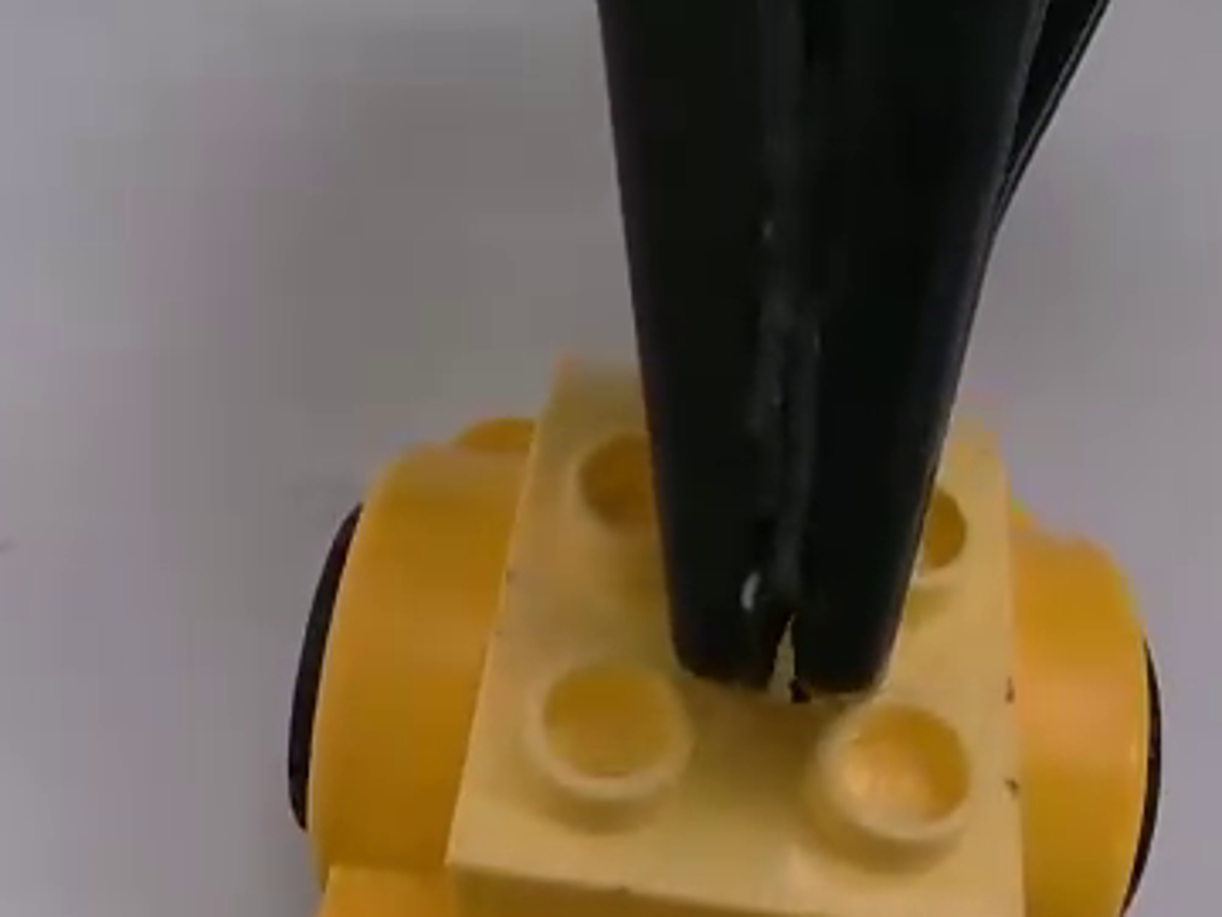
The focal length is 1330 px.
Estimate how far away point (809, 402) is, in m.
0.065
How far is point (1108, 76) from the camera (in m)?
0.179
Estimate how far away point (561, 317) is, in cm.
14.8
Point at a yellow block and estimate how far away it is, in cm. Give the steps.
Pixel: (680, 840)
Edges: (487, 664), (1017, 747)
Size in the image = √((1017 − 487)² + (747 − 664)²) = 536 px
Physical size ≈ 3.1 cm
Depth = focal length × physical size / size in the image = 1330 × 3.1 / 536 = 7.7 cm
